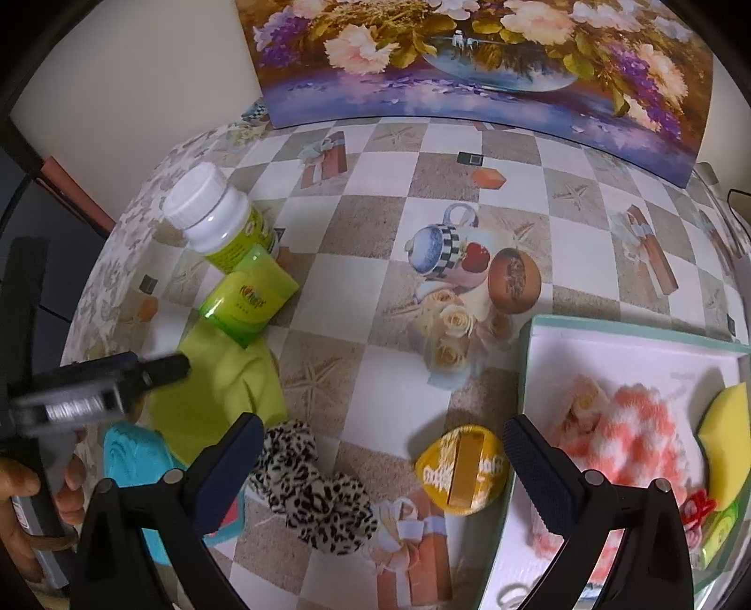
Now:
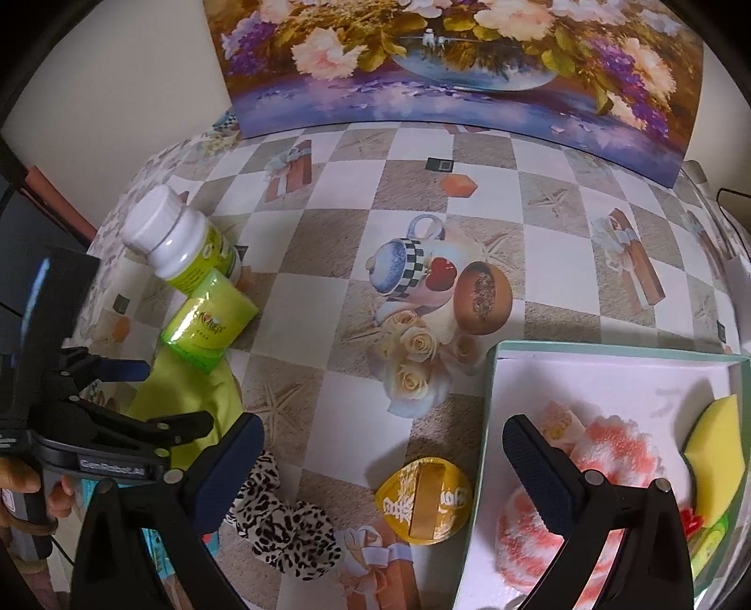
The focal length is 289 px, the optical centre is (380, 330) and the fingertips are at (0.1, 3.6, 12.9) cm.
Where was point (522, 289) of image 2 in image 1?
[549, 274]
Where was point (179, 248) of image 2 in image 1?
[221, 224]
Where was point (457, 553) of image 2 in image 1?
[493, 523]
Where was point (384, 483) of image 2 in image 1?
[423, 453]
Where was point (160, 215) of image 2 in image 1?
[207, 190]
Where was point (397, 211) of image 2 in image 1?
[432, 200]
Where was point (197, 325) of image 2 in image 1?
[237, 299]
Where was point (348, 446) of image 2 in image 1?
[387, 418]
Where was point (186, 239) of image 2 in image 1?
[228, 215]
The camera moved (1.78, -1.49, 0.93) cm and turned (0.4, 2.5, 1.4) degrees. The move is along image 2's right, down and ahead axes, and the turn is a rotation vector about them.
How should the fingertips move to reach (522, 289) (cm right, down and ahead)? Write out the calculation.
Match in image 1: (549, 274)
Lens distortion: too large to triangulate
Depth ≈ 17.8 cm
Right of the camera ≈ 9.6 cm
Down from the camera ≈ -2.8 cm
From the fingertips = (right, down, depth) - fingertips = (9.6, -2.8, 17.8) - (0.1, 3.6, 12.9) = (9.5, -6.4, 4.9) cm
Would closing now pinch that exact spot? no
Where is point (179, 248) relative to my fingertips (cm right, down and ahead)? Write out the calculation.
Match in image 1: (221, 224)
Lens distortion: too large to triangulate
Depth ≈ 15.3 cm
Right of the camera ≈ -13.5 cm
Down from the camera ≈ -5.5 cm
From the fingertips = (right, down, depth) - fingertips = (-13.5, -5.5, 15.3) - (0.1, 3.6, 12.9) = (-13.6, -9.1, 2.4) cm
Would closing now pinch that exact spot? no
